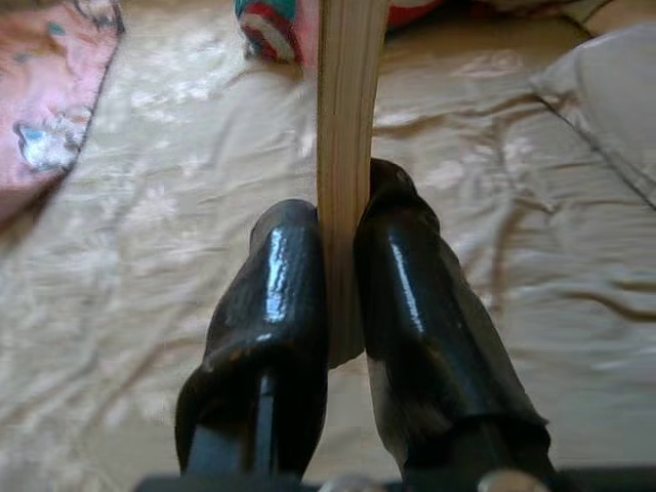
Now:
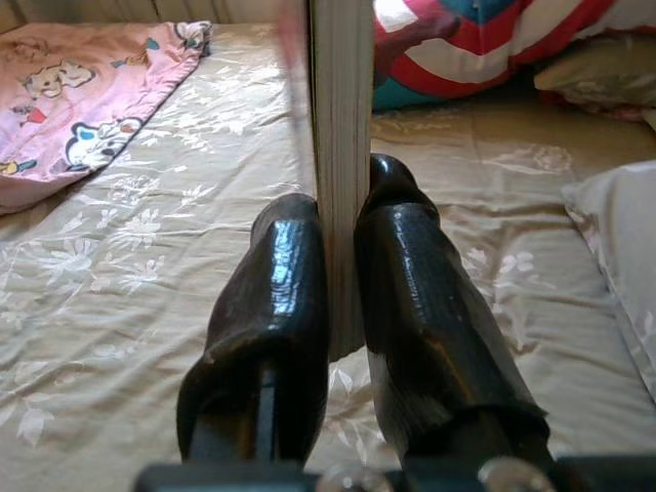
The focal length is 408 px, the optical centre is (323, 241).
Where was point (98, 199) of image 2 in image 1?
[88, 193]
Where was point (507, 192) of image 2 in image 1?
[484, 94]
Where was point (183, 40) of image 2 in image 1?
[92, 19]
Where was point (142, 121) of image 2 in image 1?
[90, 108]
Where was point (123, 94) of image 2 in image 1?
[50, 87]
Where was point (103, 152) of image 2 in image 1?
[64, 146]
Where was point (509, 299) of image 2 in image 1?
[525, 176]
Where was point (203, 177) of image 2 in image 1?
[193, 146]
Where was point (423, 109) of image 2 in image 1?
hidden
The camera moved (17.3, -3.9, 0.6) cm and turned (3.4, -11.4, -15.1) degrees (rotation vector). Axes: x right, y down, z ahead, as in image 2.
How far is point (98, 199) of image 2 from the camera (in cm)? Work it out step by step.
In image 1: (88, 193)
Lens distortion: small
Corrected for the turn = (88, 193) rotated by (-3.4, 11.4, 15.1) degrees = (202, 176)
Shift in x = 202 − 98 = 104 px
Pixels from centre = 202 − 323 = -121 px
Depth = (focal length × move right − pixels from centre × move ahead) / shift = (408 × 17.3 − (-121) × 0.6) / 104 = (7058.4 − (-72.6)) / 104 = 7131 / 104 = 68.6 cm
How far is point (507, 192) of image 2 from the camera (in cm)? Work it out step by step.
In image 1: (484, 94)
Lens distortion: small
Corrected for the turn = (484, 94) rotated by (-3.4, 11.4, 15.1) degrees = (617, 168)
Shift in x = 617 − 507 = 110 px
Pixels from centre = 617 − 323 = 294 px
Depth = (focal length × move right − pixels from centre × move ahead) / shift = (408 × 17.3 − 294 × 0.6) / 110 = (7058.4 − 176.4) / 110 = 6882 / 110 = 62.6 cm
